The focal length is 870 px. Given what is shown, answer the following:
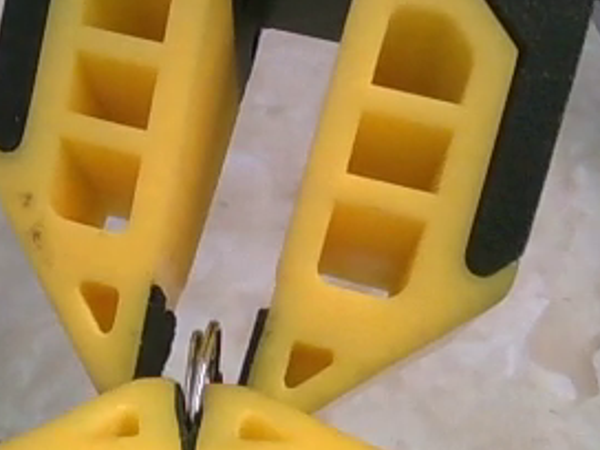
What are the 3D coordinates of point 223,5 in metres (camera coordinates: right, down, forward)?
(-0.010, -0.029, 0.112)

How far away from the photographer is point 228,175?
0.407 m

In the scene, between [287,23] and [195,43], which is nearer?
[195,43]

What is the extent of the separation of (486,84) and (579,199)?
33.0cm

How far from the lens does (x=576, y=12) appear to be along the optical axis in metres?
0.100

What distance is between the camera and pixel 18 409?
11.88 inches

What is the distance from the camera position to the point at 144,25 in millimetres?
113

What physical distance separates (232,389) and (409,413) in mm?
233

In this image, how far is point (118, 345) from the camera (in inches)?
4.12

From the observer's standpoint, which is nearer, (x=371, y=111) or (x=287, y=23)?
(x=371, y=111)

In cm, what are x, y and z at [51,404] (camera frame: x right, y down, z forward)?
(-8.7, 6.3, 30.5)

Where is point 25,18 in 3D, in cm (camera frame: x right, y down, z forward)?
(-3.4, -2.6, 10.3)

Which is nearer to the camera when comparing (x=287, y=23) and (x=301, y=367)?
(x=301, y=367)

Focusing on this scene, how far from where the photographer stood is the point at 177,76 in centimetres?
10.3

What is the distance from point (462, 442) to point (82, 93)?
0.235m

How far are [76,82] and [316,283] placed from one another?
0.038 metres

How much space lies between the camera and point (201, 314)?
0.343 meters

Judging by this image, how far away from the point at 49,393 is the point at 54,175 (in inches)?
8.73

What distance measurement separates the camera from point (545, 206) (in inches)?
16.07

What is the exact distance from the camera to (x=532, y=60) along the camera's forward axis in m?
0.100

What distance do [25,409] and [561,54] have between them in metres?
0.252
